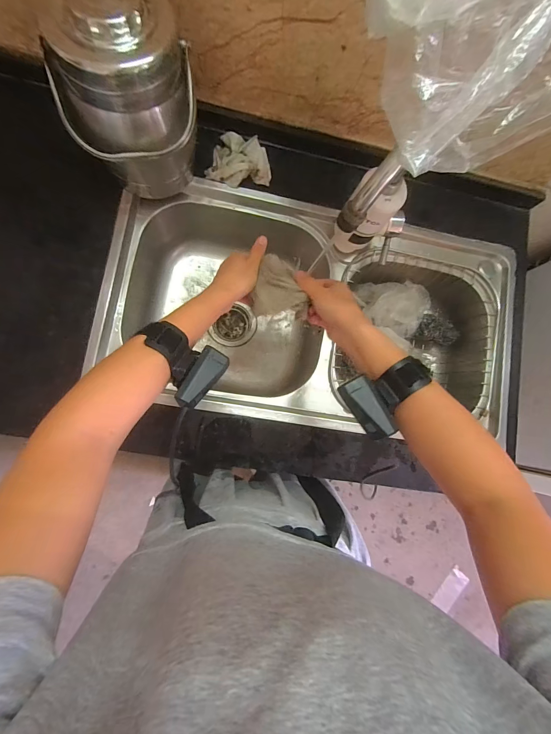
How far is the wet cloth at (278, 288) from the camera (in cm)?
44.2
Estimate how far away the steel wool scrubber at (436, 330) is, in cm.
72.3
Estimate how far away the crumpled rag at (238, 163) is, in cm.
57.0
